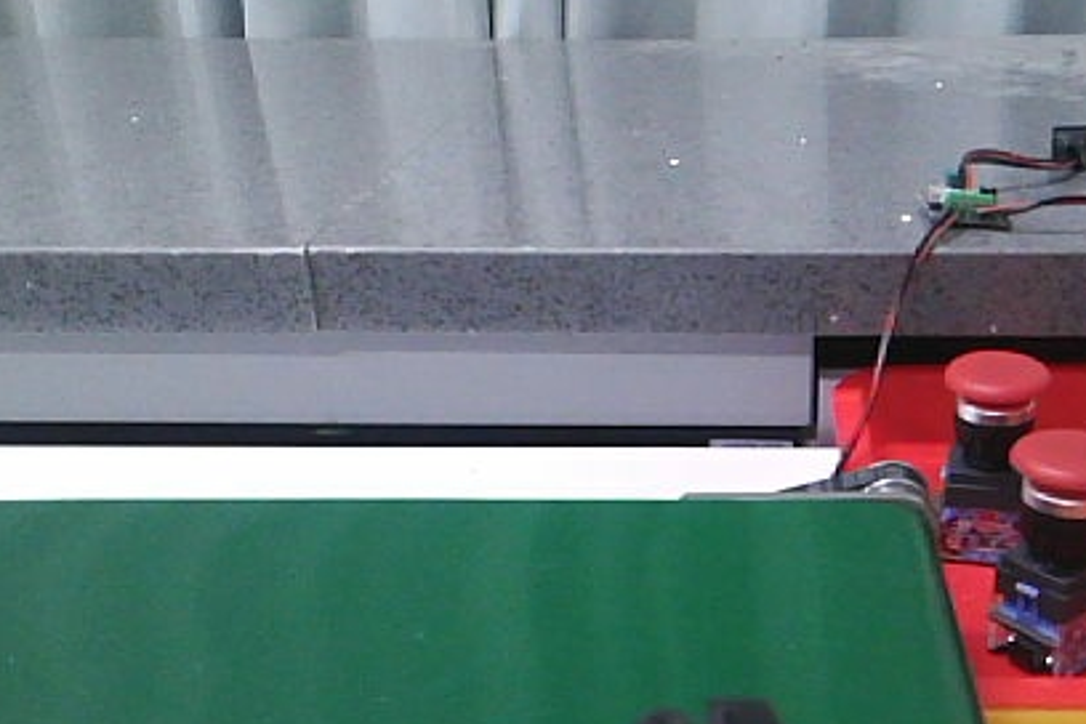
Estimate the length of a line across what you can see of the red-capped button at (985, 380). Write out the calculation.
True size ≈ 3.6 cm
Edges: (946, 380), (1050, 380)
Size in the image = 1050 - 946 = 104 px
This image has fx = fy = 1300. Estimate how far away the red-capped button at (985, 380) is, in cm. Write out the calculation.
Distance from the camera = focal length · true size / size in the image = 1300 · 3.6 / 104 = 45.0 cm
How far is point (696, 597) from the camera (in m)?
0.355
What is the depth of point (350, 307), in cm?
57.1
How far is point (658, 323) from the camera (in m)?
0.567
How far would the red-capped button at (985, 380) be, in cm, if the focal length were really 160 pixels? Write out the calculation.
Distance from the camera = focal length · true size / size in the image = 160 · 3.6 / 104 = 5.5 cm
